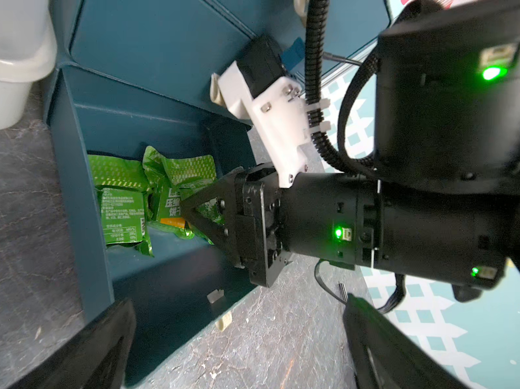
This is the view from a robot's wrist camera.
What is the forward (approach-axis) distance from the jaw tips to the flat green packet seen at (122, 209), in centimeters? 9.0 centimeters.
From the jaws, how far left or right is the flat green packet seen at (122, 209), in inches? 3.6 inches left.
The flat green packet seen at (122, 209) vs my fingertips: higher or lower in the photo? Higher.
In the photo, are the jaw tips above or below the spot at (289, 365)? Above.
